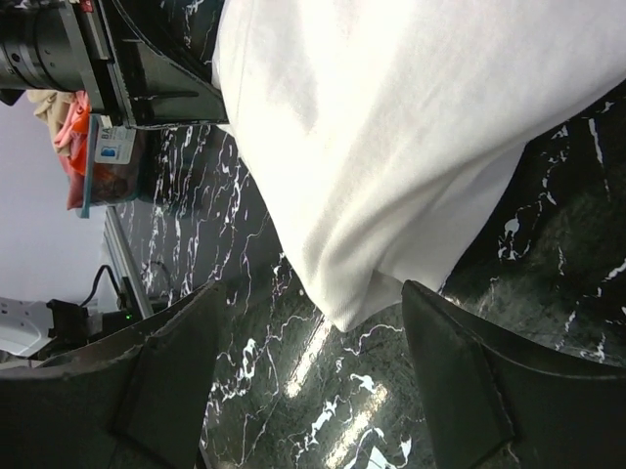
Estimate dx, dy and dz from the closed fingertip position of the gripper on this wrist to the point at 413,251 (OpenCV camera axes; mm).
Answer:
(45, -14, 22)

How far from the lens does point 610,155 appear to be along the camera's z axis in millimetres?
139

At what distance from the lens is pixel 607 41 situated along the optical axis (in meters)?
0.105

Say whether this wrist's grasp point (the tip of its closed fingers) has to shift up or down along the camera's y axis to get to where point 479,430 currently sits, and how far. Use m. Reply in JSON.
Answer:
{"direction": "down", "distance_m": 0.021}

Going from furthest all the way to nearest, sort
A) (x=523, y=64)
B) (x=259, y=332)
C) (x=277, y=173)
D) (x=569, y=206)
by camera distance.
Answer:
(x=259, y=332)
(x=277, y=173)
(x=569, y=206)
(x=523, y=64)

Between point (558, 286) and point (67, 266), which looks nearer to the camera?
point (558, 286)

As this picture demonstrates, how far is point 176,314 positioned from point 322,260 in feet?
0.265

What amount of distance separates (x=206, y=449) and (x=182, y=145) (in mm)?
368

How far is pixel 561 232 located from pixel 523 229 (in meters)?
0.015

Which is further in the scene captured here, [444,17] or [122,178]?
[122,178]

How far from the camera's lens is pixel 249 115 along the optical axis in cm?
22.0

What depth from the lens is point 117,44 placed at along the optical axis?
256 millimetres

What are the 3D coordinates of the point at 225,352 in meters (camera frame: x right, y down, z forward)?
(-0.095, 0.118, 0.397)

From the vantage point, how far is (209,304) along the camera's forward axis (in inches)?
5.03

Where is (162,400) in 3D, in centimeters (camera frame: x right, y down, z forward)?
(-3.6, 3.8, 8.9)

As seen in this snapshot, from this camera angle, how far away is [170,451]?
94 mm

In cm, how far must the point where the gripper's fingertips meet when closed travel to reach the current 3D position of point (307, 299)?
13.8

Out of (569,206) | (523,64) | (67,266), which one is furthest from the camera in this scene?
(67,266)

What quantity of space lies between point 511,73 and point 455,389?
0.096m

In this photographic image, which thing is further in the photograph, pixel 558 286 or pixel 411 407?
pixel 411 407

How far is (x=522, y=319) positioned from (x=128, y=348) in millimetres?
155

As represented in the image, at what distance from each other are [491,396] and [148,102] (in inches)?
11.84

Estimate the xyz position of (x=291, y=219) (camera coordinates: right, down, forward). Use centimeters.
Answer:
(-1.2, -0.9, 18.8)

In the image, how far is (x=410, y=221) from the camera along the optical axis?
0.502ft

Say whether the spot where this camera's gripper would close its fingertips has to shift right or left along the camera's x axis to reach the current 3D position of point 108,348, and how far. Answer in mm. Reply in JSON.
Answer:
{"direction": "left", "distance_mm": 44}

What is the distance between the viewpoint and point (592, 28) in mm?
107

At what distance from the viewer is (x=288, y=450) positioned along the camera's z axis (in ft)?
1.024
